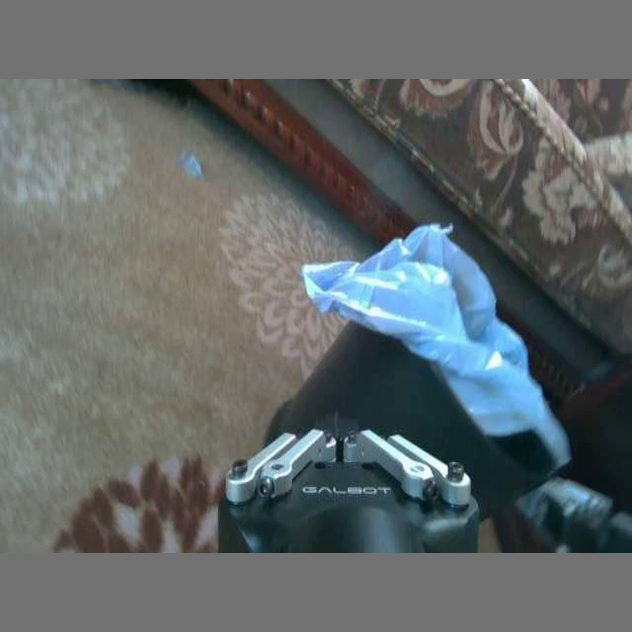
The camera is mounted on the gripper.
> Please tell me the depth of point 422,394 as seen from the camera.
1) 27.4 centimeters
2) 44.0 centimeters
1)
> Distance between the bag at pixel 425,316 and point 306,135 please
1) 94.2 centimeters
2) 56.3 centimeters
2)
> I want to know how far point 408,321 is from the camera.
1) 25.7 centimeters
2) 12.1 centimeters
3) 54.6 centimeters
1)
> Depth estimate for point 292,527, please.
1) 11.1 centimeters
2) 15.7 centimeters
1)
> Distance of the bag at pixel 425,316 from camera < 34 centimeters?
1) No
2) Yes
2)
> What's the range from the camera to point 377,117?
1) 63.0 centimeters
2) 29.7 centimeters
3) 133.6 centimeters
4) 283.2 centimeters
1)
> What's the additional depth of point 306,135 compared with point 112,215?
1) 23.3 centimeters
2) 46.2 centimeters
1)
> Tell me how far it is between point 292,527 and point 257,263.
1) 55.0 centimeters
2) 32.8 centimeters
1)
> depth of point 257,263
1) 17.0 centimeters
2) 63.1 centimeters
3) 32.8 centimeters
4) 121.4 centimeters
2)
